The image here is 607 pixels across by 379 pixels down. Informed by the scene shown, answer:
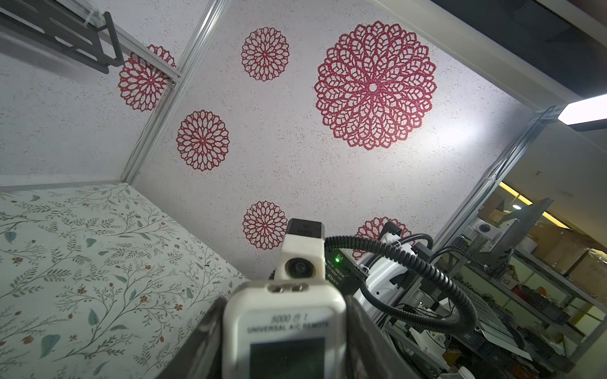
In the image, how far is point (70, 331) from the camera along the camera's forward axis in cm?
34.2

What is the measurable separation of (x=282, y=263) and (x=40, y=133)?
738mm

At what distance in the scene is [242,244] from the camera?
2.634 feet

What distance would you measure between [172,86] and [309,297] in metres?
0.880

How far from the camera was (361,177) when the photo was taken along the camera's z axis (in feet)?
2.396

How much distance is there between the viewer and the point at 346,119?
72.3cm

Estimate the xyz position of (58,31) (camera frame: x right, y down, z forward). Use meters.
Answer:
(-0.401, -0.260, 0.374)

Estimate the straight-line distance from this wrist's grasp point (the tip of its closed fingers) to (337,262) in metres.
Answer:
0.164

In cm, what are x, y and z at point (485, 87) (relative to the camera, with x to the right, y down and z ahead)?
(62.5, -29.3, 66.0)

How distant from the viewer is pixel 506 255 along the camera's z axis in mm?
558

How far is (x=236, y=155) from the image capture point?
0.781 meters

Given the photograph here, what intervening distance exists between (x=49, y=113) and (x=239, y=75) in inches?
20.36

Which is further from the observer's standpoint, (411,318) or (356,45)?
(356,45)

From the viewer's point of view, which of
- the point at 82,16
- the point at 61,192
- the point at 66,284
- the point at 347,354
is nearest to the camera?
the point at 347,354

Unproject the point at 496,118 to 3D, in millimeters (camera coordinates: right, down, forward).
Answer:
(662, -203, 663)

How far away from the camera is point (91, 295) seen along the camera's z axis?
1.323 ft

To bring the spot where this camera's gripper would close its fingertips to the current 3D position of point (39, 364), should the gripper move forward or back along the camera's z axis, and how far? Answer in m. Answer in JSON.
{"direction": "forward", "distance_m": 0.198}

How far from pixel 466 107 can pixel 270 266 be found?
2.708ft

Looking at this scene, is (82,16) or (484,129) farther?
(484,129)

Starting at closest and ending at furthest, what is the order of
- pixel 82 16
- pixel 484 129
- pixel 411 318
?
pixel 411 318 → pixel 82 16 → pixel 484 129

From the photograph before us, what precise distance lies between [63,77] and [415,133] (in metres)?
0.972

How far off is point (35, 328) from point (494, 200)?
3.593ft

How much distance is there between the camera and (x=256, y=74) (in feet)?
2.456

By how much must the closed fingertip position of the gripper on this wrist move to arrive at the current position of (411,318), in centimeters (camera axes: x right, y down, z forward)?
(8.9, 3.5, 5.4)

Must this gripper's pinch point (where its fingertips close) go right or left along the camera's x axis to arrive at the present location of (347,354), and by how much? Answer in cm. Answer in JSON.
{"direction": "right", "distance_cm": 2.4}

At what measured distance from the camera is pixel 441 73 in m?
0.674

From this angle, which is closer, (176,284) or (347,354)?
(347,354)
